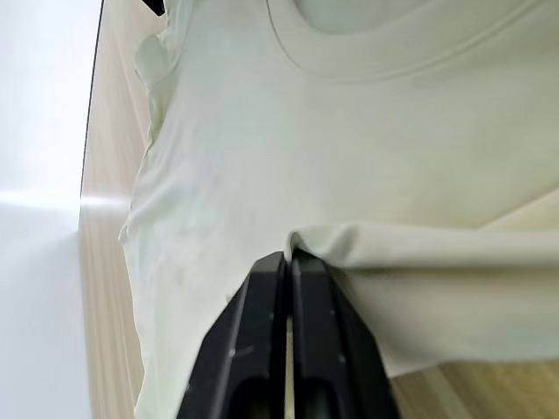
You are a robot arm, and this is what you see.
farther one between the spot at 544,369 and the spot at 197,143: the spot at 197,143
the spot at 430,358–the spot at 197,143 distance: 0.195 m
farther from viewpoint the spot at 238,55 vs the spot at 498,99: the spot at 238,55
